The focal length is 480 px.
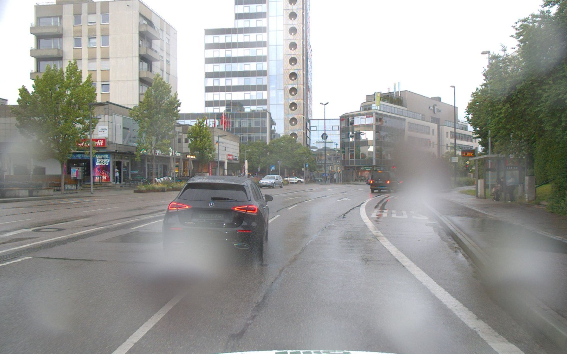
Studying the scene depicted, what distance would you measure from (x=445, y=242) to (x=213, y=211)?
645 centimetres

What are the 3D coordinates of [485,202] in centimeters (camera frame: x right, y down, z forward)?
(1124, 153, 2708)

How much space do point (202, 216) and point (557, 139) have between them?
15063 millimetres

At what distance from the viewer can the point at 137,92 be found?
209ft

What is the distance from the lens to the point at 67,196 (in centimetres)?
2778

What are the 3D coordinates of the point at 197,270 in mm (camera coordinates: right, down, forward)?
(-1396, 1411, 7336)

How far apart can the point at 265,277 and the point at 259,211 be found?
1.10m

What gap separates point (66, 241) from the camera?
10112 mm

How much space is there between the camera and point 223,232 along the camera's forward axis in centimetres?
732

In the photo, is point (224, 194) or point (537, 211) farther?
point (537, 211)

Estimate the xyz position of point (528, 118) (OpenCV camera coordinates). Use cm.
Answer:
(960, -213, 1905)

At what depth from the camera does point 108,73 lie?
64.4m

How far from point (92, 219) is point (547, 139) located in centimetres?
1688

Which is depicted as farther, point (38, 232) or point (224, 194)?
point (38, 232)

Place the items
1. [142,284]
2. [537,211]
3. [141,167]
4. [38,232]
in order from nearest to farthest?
[142,284] < [38,232] < [537,211] < [141,167]

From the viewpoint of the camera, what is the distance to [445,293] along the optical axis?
21.1ft

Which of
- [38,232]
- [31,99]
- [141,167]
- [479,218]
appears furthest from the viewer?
[141,167]

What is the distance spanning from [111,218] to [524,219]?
14.3m

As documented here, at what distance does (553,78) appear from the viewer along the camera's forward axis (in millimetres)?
17841

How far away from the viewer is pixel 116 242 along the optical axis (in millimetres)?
9861

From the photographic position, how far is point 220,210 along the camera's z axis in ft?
24.6

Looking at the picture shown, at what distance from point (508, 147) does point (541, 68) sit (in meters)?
3.17

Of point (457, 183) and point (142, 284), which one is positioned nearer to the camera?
point (142, 284)
